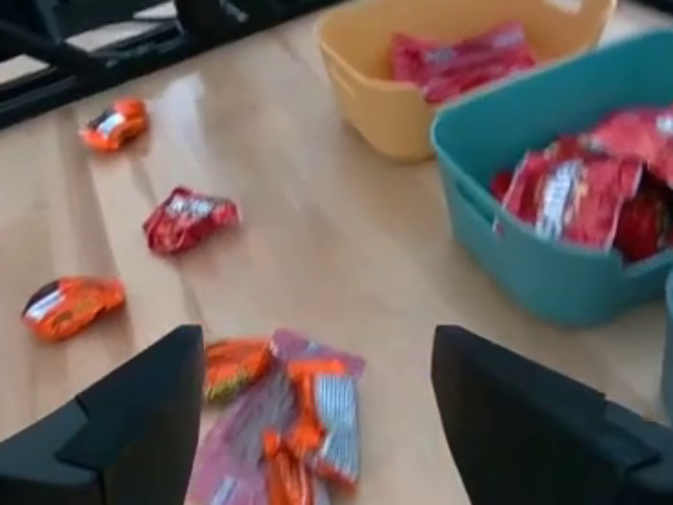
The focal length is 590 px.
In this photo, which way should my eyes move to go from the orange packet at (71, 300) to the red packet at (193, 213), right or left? Right
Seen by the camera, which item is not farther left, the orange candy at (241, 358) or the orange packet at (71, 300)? The orange candy
